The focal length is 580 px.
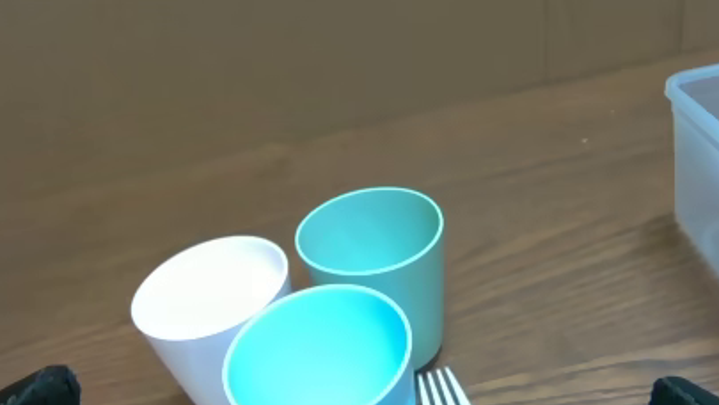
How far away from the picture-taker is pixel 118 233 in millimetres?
516

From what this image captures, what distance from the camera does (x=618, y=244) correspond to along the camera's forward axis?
0.370 metres

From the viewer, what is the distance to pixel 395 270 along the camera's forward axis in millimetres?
265

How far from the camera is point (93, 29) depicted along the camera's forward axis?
53.9 cm

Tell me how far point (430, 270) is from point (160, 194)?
1.214 feet

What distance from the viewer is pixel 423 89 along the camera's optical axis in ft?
1.971

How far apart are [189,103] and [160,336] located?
0.375 meters

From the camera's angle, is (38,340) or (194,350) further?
(38,340)

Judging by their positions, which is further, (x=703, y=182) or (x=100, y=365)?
(x=100, y=365)

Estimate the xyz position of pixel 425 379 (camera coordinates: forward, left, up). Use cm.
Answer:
(30.7, -3.5, -9.4)

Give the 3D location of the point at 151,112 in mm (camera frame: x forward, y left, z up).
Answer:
(586, 210, 91)

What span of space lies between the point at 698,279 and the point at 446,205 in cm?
18.0

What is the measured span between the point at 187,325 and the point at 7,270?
0.979 ft

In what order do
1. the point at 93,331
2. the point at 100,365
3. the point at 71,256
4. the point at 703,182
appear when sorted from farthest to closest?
the point at 71,256 → the point at 93,331 → the point at 100,365 → the point at 703,182

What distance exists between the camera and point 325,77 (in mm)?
584

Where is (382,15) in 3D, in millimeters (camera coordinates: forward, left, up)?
(557, -23, 182)

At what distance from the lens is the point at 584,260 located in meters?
0.364

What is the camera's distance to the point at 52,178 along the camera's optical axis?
61.2 cm

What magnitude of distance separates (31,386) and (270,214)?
410 millimetres

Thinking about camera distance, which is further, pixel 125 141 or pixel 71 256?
pixel 125 141

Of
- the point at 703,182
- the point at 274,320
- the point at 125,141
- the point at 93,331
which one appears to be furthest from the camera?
the point at 125,141

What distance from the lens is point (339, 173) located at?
532 millimetres

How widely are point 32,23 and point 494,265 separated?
18.43 inches
